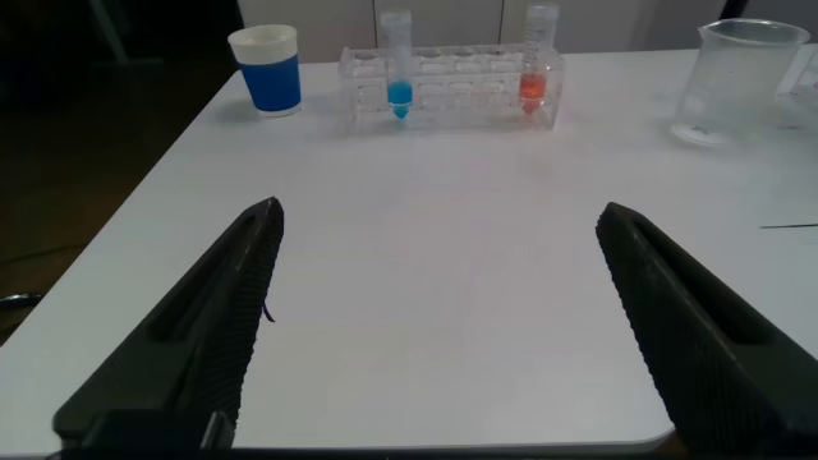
Determine the length of the blue-and-white paper cup.
a. 0.504 metres b. 0.231 metres c. 0.106 metres
Answer: c. 0.106 metres
What is the depth value of the blue-and-white paper cup?
a. 0.634 metres b. 1.269 metres c. 0.897 metres d. 0.449 metres
Answer: d. 0.449 metres
Teleop here, how wide is the blue-and-white paper cup so I can set the jaws?
a. 0.086 metres b. 0.061 metres
Answer: b. 0.061 metres
